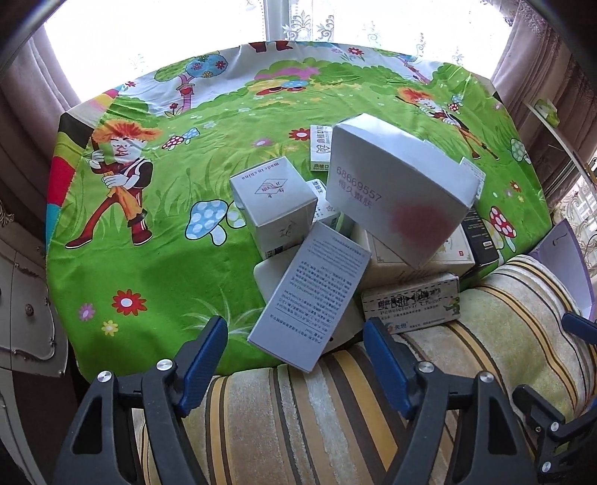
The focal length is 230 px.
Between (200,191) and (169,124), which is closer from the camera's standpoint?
(200,191)

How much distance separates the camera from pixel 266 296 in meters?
0.168

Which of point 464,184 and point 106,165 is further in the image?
point 106,165

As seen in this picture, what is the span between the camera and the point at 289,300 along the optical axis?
0.128m

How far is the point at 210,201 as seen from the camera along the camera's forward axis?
23.2cm

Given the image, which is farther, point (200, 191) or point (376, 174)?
point (200, 191)

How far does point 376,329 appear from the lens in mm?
96

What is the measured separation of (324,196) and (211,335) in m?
0.132

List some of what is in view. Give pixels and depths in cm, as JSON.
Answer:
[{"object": "grey text-printed carton", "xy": [310, 299], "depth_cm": 12.9}]

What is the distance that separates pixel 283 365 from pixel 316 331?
5.1 cm

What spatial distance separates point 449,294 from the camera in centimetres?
13.3

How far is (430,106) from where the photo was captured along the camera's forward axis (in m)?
0.354

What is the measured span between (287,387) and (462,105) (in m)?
0.626

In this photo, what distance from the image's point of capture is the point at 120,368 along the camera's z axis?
0.147m

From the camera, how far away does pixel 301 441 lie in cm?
9.1

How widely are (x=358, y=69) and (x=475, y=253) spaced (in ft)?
1.662

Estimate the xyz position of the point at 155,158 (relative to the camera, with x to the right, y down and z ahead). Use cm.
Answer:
(-20.8, -14.9, 27.4)

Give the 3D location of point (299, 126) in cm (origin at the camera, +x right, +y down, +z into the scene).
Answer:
(0.8, -18.8, 29.1)
